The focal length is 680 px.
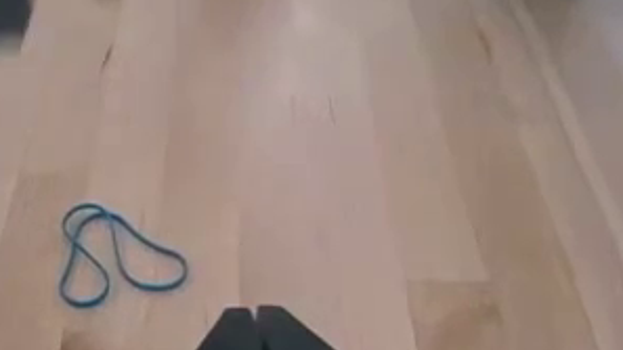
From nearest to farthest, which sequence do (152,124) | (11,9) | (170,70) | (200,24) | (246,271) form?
(11,9)
(246,271)
(152,124)
(170,70)
(200,24)

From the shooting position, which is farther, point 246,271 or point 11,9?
point 246,271

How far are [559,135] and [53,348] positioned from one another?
0.366m

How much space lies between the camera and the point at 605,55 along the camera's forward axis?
0.584m

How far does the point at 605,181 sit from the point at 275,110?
0.217m

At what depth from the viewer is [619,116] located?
53.5cm

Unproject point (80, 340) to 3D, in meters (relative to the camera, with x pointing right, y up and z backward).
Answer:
(-0.121, -0.087, -0.340)

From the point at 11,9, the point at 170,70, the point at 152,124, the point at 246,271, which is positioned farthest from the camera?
the point at 170,70

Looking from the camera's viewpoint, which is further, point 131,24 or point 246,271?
point 131,24

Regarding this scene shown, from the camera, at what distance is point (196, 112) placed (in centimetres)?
47.6

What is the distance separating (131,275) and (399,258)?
15.7 centimetres

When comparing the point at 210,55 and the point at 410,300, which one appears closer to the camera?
the point at 410,300

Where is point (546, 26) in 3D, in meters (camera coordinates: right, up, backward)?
(0.181, 0.117, -0.602)

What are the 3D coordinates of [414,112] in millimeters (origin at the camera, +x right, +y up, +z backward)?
(69, 43, -507)

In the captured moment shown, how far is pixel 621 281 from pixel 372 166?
0.513 feet

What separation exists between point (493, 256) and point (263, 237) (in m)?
0.135

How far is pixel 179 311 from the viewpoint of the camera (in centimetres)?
36.3

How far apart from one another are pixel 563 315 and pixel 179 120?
0.263 metres

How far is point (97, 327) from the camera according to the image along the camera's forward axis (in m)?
0.347

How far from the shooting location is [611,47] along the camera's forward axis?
23.39 inches

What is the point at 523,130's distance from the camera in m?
0.510

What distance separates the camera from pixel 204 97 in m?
0.488

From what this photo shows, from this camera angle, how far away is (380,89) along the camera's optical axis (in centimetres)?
52.1
